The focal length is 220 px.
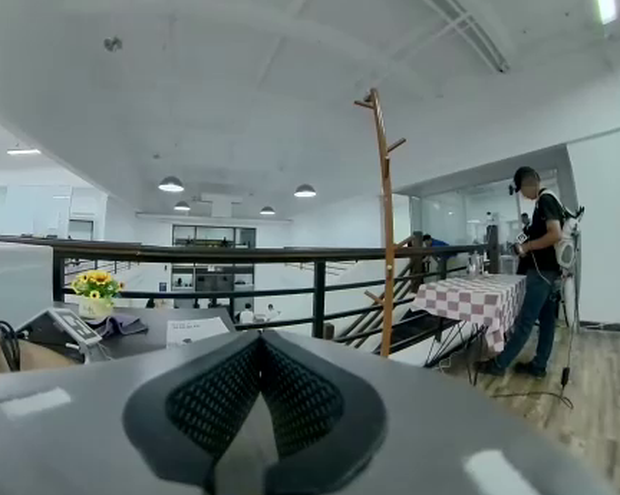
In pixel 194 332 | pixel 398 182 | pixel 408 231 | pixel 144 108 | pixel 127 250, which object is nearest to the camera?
pixel 194 332

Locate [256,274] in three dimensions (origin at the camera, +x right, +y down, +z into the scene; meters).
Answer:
(-2.066, 1.090, 8.256)

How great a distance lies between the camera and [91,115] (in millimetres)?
1865

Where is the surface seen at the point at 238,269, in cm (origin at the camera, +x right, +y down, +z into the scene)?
(-267.4, 85.9, 795.2)

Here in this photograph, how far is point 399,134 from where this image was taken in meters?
3.791

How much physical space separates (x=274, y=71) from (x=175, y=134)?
7.776 ft

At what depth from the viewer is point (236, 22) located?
1619 mm

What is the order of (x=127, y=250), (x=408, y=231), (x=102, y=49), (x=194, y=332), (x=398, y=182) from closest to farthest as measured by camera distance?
(x=194, y=332) < (x=127, y=250) < (x=102, y=49) < (x=398, y=182) < (x=408, y=231)

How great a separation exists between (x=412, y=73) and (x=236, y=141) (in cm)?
350.3

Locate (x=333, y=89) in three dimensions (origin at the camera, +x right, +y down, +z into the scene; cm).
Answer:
(48.0, -251.2, 301.0)

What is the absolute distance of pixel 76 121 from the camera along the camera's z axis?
161.6 cm

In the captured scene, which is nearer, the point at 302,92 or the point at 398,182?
the point at 302,92

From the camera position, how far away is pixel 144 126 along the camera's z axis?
292.2cm

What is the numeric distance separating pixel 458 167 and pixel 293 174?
12.951 ft

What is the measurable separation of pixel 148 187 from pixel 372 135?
6.206 metres

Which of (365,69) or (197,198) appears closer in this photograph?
(365,69)

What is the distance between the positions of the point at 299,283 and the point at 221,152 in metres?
4.447

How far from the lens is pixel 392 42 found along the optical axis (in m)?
2.094

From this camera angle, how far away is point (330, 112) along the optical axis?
3.573 metres

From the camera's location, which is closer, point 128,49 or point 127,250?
point 127,250

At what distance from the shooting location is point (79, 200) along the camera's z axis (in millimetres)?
2981

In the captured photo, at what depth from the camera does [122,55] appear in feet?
4.777

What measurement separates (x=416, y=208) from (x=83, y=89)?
6.906 metres
